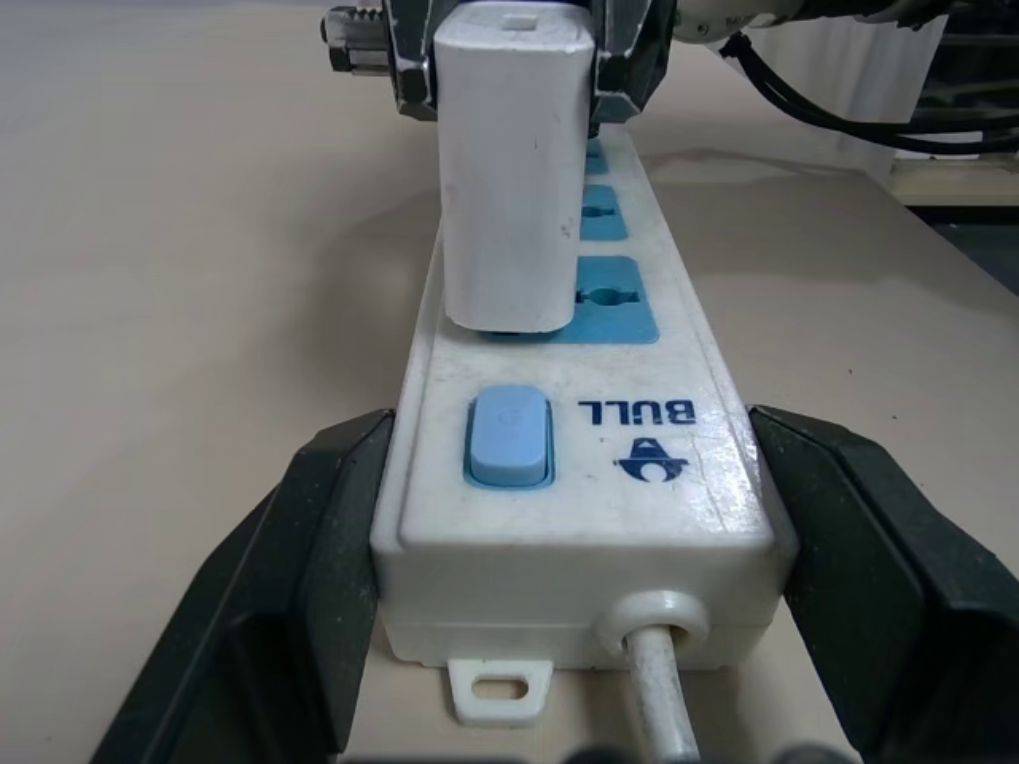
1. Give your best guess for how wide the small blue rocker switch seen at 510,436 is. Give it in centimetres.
1.3 cm
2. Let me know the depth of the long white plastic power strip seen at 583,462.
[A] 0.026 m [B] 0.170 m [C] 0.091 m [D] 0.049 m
[C]
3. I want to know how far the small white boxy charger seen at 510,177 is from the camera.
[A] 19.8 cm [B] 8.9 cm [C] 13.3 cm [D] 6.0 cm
[B]
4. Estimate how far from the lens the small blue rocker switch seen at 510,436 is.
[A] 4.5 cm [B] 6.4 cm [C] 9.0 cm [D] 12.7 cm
[C]
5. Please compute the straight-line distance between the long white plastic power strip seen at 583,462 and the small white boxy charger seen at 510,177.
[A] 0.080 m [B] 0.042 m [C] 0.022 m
[B]
